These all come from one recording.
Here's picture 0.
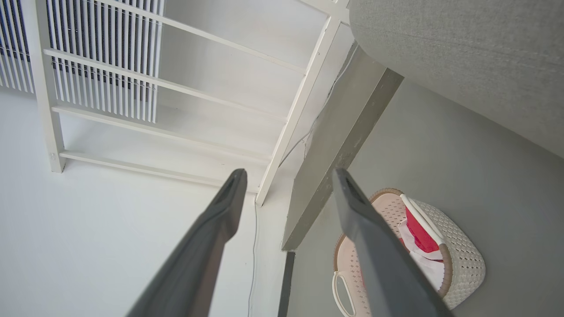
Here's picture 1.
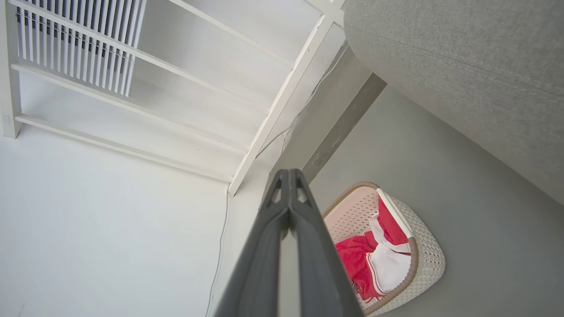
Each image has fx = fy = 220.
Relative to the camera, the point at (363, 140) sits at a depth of 69 centimeters.
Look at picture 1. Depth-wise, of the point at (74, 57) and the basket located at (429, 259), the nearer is the basket located at (429, 259).
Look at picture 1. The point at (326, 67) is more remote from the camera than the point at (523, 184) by 65 centimeters.
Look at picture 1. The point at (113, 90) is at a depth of 76 centimeters.
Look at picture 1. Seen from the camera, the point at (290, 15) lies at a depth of 87 centimeters.
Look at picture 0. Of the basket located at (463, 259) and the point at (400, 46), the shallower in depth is the point at (400, 46).
